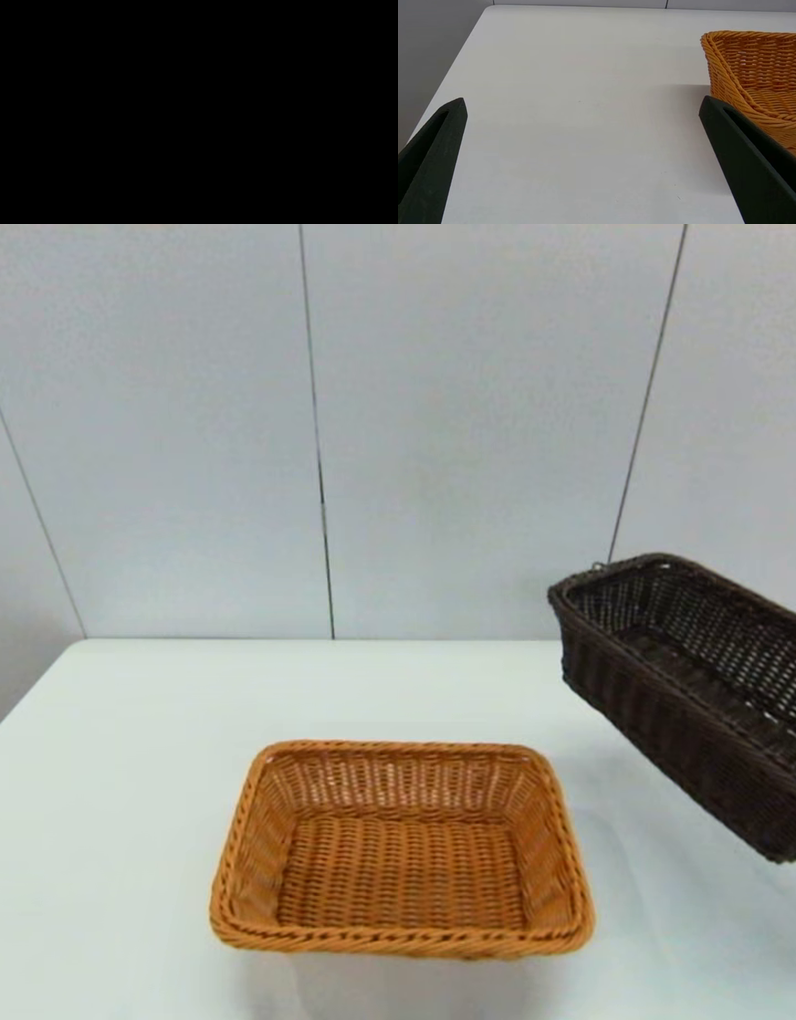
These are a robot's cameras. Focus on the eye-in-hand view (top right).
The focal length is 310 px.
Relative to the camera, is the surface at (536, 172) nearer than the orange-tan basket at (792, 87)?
yes
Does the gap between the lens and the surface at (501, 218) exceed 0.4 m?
no
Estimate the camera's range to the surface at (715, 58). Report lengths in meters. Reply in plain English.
The surface at (715, 58) has a depth from the camera of 0.428 m.
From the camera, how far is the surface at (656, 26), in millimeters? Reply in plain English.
The distance between the lens and the surface at (656, 26) is 685 mm.
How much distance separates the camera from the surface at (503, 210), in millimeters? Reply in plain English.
Looking through the camera, the surface at (503, 210) is about 311 mm away.
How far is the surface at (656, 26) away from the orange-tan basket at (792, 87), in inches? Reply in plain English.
A straight line from the surface at (656, 26) to the orange-tan basket at (792, 87) would be 11.2 in long.
